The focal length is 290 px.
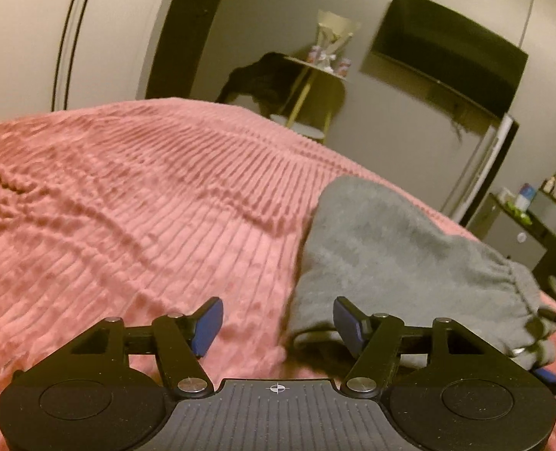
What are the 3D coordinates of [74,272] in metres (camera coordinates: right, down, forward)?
(-0.154, 0.034, 0.174)

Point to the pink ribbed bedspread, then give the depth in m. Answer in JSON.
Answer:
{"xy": [123, 218], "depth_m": 0.247}

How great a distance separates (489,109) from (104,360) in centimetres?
202.8

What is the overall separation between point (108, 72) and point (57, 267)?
4.366ft

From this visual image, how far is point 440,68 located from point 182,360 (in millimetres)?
2005

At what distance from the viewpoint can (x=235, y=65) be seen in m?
2.13

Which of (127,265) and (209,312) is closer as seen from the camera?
(209,312)

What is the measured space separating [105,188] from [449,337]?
0.32 m

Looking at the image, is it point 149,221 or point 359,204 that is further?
point 359,204

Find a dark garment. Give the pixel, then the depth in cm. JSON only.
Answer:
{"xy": [257, 80], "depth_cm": 177.6}

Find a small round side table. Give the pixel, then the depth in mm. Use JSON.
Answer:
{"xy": [314, 67], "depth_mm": 1488}

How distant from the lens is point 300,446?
42 mm

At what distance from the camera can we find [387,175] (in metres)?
1.91

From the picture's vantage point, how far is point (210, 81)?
2297 millimetres

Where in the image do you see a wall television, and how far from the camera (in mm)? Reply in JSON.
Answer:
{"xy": [444, 49], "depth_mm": 1344}

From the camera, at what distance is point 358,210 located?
1.023 feet

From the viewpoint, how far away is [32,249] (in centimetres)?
16.7

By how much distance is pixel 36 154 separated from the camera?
24.7cm

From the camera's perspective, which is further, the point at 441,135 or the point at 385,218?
the point at 441,135

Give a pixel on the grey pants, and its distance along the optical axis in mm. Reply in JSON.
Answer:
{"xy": [402, 256], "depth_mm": 294}

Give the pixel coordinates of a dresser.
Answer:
[544,225]

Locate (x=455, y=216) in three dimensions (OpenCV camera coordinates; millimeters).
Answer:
(1088, -65, 1514)

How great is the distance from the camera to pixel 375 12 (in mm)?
1496
